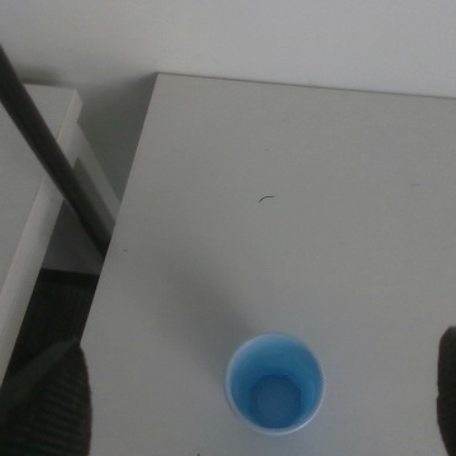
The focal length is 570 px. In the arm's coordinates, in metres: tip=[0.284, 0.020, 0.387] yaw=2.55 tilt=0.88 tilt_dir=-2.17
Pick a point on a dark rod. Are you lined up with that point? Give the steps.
Dark rod: pixel (23, 114)
Spot straight below the gripper: below the image
Gap right in the image ≈ -0.168 m
Gap up in the image ≈ 0.254 m
Image right, in the arm's axes = (cos(yaw), sin(yaw)) = (cos(2.55), sin(2.55)) = (-0.830, 0.558)
Image up, in the arm's axes = (-sin(yaw), cos(yaw)) = (-0.558, -0.830)
Move = gap right * image right + gap up * image up = -0.168 * (-0.830, 0.558) + 0.254 * (-0.558, -0.830) = (-0.002, -0.305) m
New position = tip + move = (0.284, 0.020) + (-0.002, -0.305) = (0.282, -0.285) m
Length of the move = sqrt((-0.002)^2 + (-0.305)^2) = 0.305 m
Lined up (within 0.02 m)? 0.305 >= 0.02, so no
